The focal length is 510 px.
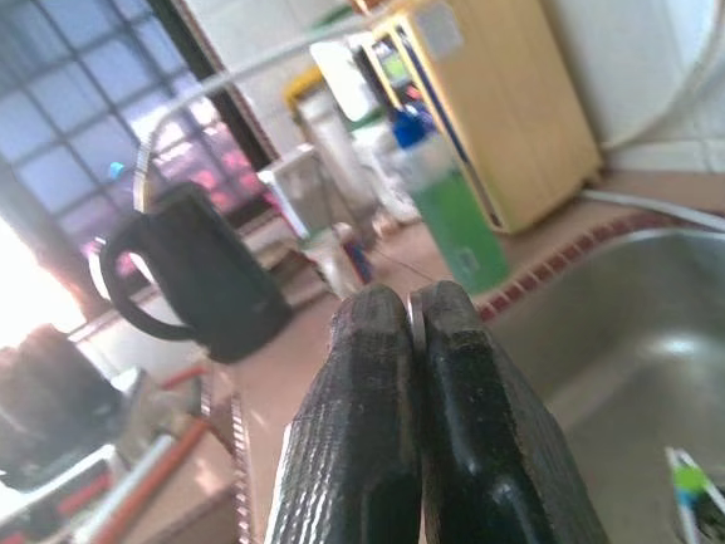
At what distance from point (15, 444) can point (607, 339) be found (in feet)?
2.949

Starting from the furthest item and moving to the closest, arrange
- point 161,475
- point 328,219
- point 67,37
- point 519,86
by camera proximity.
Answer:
1. point 67,37
2. point 328,219
3. point 161,475
4. point 519,86

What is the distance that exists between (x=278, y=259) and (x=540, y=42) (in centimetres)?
57.0

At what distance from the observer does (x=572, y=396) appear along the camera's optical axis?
53.4cm

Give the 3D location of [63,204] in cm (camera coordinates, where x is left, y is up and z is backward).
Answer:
(65.9, 15.0, -112.3)

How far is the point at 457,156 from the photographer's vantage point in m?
0.552

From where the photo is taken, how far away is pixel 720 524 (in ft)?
1.250

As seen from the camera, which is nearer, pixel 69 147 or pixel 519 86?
pixel 519 86

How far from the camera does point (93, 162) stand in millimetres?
1114

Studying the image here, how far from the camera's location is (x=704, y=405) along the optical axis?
46.6 centimetres

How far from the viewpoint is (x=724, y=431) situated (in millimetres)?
437

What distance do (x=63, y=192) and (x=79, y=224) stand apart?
74 mm

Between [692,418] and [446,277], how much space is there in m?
0.290

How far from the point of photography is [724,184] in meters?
0.471

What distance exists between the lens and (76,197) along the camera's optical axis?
1.125 meters

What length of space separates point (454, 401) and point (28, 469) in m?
1.001

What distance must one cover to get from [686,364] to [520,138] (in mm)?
291

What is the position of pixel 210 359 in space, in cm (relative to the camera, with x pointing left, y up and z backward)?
(24.5, -14.2, -82.0)

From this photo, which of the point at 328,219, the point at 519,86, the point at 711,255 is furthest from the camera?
the point at 328,219

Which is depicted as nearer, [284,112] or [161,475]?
[161,475]

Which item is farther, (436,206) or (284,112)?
(284,112)

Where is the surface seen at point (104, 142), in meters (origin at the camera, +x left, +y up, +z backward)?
(0.561, 0.282, -1.109)

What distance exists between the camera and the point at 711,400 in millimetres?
464
